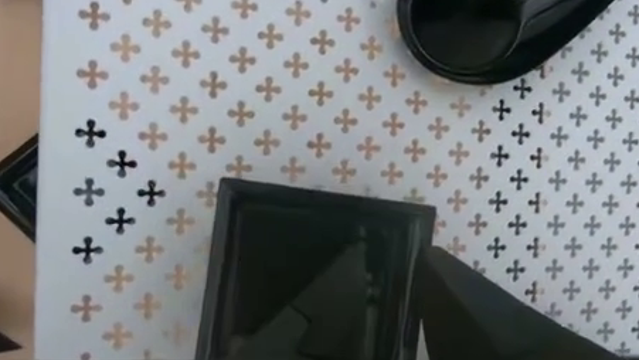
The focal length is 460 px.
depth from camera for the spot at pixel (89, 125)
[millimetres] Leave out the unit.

133

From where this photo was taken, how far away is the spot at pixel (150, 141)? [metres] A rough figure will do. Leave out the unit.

0.14

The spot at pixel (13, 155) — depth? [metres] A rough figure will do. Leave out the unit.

0.25

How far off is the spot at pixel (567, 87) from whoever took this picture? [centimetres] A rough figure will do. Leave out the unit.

16

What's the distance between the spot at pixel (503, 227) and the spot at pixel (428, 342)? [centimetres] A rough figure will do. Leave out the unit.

8

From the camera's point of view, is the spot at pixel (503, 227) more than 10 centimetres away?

yes

